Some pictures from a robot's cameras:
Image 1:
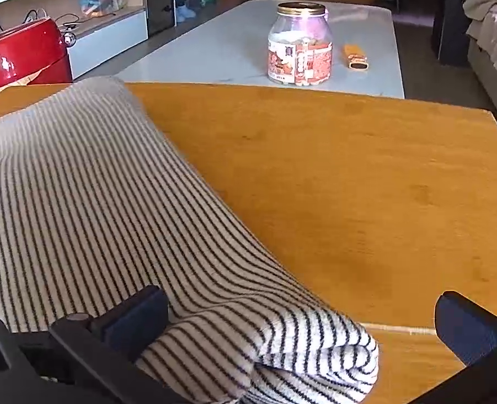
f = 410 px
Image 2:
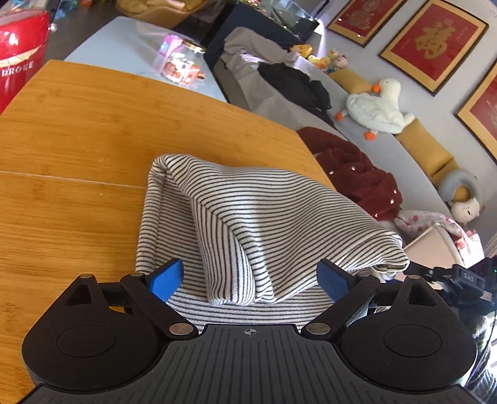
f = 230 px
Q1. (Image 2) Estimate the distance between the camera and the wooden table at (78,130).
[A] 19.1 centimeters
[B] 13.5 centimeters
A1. A

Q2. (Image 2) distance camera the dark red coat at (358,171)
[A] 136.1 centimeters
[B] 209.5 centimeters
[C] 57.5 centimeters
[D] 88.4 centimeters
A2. D

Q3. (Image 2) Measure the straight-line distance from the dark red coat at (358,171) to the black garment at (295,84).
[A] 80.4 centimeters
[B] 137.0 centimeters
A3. A

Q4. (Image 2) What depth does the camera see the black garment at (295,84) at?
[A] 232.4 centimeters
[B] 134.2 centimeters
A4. B

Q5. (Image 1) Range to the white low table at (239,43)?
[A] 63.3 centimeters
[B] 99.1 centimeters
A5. B

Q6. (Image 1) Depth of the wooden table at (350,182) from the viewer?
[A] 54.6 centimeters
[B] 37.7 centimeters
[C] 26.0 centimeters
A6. C

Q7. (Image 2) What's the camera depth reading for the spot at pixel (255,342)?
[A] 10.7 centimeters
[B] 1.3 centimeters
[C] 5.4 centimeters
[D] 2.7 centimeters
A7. C

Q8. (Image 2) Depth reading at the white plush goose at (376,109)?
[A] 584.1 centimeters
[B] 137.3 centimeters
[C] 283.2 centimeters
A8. B

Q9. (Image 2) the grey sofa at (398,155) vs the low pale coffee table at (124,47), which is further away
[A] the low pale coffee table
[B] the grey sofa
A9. B

